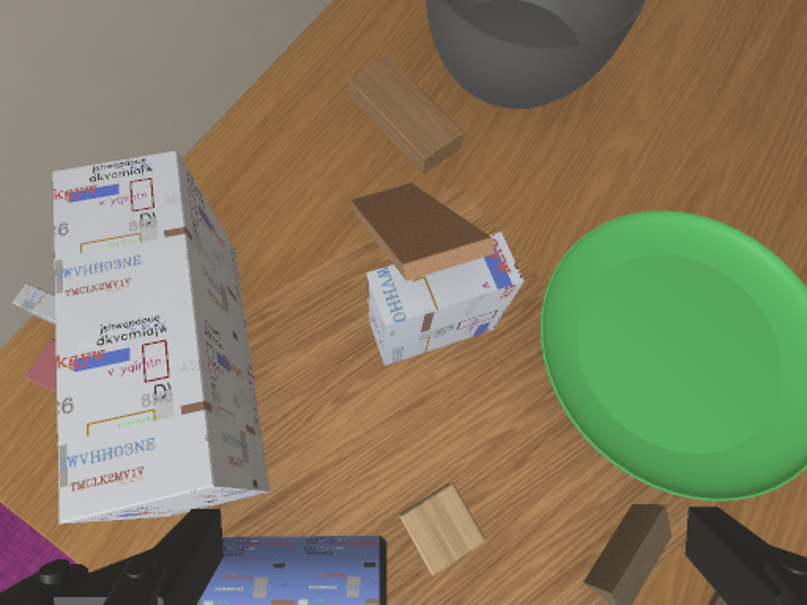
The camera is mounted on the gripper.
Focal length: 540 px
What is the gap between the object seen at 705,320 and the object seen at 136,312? 23 centimetres
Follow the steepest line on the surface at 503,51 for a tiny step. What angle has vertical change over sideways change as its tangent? 90°
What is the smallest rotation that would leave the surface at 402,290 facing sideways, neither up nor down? 90°
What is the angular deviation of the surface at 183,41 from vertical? 0°
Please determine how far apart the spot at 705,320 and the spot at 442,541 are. 30 centimetres
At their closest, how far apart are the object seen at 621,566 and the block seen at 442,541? 8 centimetres
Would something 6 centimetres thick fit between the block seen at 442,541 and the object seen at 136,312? Yes
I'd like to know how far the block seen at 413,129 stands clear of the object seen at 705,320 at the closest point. 14 centimetres
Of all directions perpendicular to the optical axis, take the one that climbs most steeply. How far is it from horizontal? 20°
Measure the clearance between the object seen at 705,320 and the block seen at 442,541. 11 centimetres
